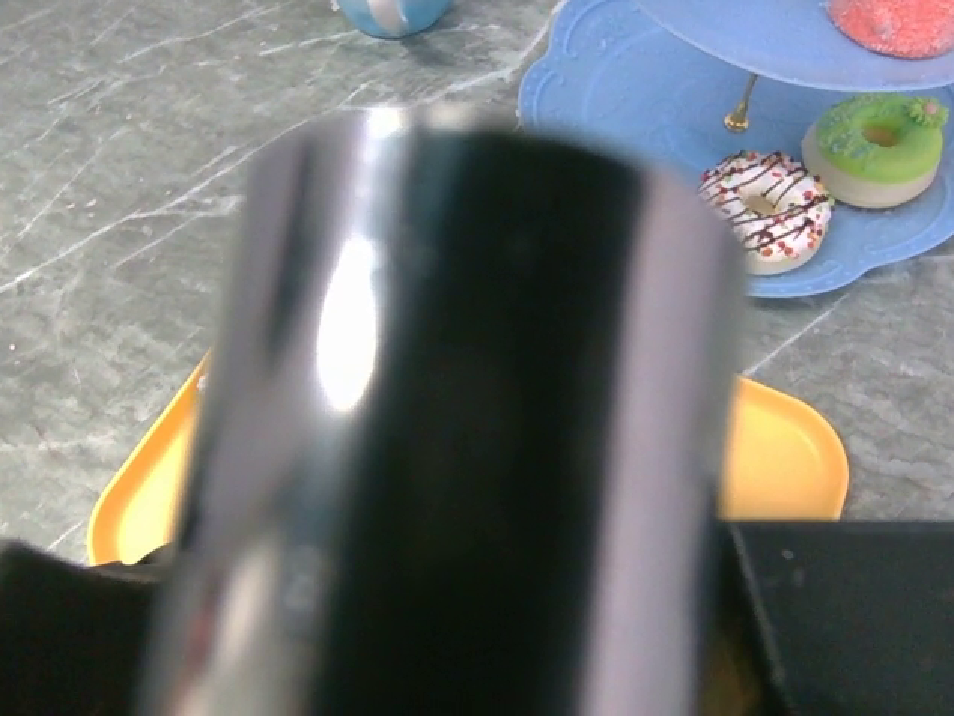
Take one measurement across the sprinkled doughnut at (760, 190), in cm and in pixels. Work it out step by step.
Actual size ≈ 6.7 cm
Opposite edges: (739, 153), (806, 260)
Size in pixels = √((806 − 739)² + (260 − 153)²) = 126 px
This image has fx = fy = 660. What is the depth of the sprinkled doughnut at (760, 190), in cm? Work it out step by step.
Distance = focal length × actual size / size in pixels = 660 × 6.7 / 126 = 35.1 cm
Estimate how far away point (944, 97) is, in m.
0.37
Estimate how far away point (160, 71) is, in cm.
45.6
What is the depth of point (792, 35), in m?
0.28
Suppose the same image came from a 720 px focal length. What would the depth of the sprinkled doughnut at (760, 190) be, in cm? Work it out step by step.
Distance = focal length × actual size / size in pixels = 720 × 6.7 / 126 = 38.3 cm
